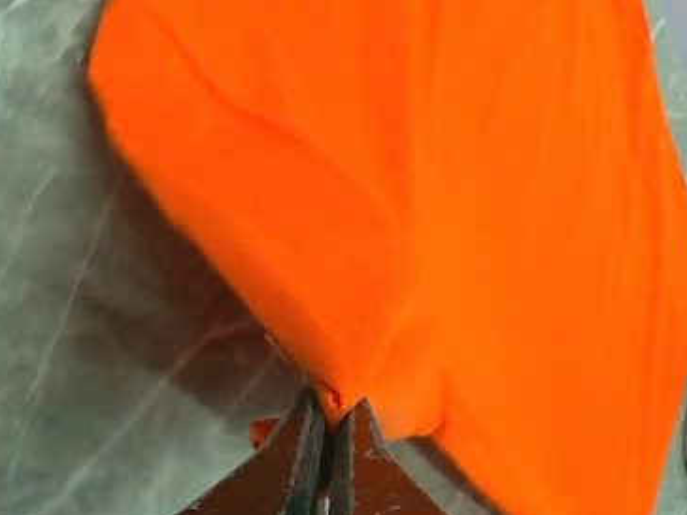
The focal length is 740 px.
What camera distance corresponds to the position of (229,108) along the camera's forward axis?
26.9cm

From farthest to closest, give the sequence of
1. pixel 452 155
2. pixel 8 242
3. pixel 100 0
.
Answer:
1. pixel 452 155
2. pixel 100 0
3. pixel 8 242

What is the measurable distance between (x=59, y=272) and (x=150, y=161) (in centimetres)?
4.5

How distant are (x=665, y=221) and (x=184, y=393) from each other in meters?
0.460

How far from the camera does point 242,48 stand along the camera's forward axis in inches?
10.99

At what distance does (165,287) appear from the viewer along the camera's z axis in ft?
0.864

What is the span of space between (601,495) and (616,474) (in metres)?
0.029

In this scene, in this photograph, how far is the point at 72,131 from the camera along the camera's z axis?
0.240 metres

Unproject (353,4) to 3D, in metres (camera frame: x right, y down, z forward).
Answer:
(0.005, -0.109, 0.329)

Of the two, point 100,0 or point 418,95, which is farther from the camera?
point 418,95

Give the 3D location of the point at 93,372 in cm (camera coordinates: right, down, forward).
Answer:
(-8.2, 3.8, 24.1)

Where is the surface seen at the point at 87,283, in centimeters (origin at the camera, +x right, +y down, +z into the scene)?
(-8.3, 0.9, 24.2)

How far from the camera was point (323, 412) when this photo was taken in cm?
12.8

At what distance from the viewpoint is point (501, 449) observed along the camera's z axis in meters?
0.404

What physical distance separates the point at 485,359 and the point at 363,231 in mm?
136

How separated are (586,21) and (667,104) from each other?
0.661ft

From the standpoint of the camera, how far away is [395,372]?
309 millimetres

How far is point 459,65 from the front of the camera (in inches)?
15.52

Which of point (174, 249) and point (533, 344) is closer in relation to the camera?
point (174, 249)

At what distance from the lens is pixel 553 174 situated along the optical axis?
46.9 cm

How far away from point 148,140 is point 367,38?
0.128 metres

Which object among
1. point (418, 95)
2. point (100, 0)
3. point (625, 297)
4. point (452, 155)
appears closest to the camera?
point (100, 0)

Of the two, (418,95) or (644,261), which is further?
(644,261)
